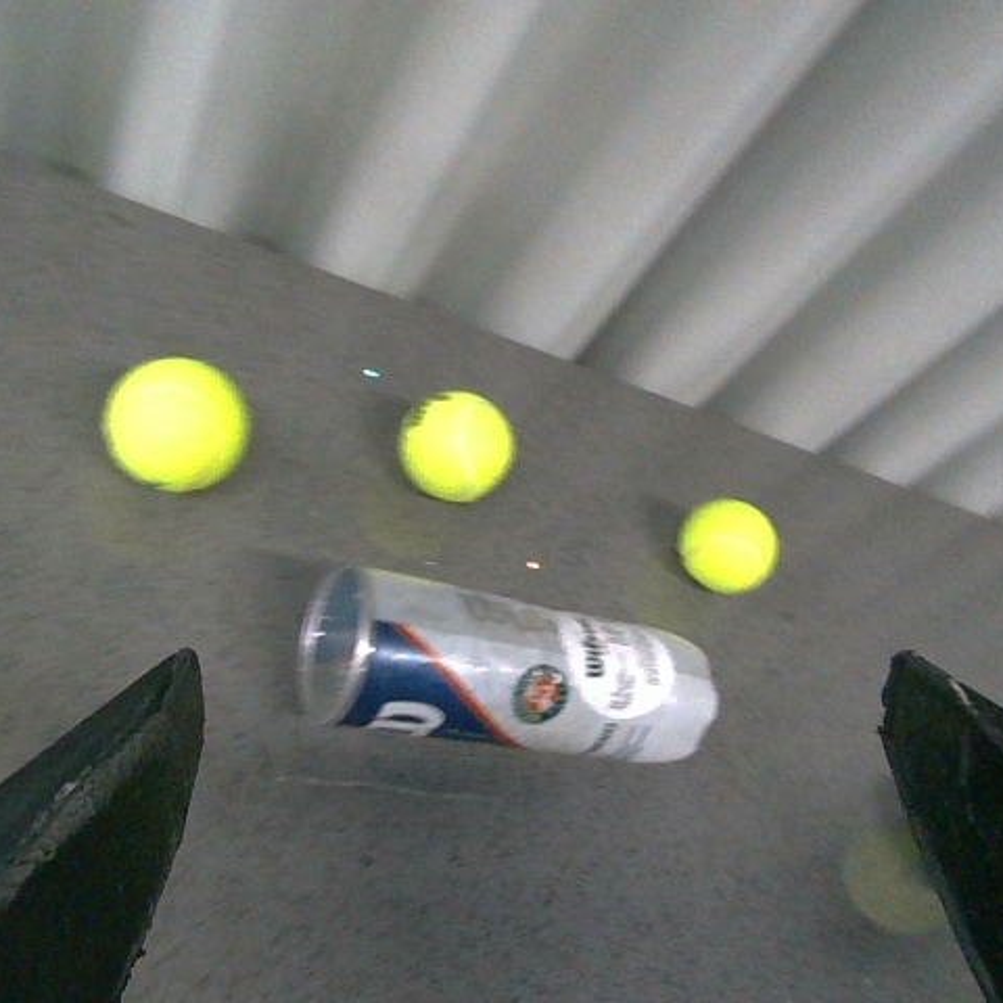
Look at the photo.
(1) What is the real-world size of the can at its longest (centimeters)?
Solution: Somewhere around 21.8 cm.
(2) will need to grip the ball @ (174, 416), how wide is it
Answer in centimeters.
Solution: Looks like 6.9 cm.
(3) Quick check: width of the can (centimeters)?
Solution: The can: about 6.8 cm.
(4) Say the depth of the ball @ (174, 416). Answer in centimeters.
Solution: 39.4 cm or so.
